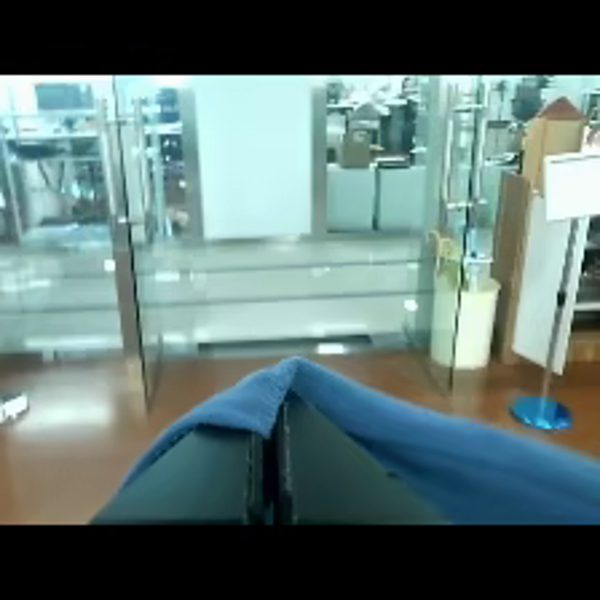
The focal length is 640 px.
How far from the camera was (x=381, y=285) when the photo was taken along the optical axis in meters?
2.91

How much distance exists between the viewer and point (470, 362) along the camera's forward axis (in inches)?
109.70

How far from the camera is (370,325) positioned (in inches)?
117.08

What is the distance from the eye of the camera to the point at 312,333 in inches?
116.60

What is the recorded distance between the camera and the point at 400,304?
2.95 m

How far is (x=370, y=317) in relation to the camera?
2960 millimetres

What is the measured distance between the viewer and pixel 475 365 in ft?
9.18
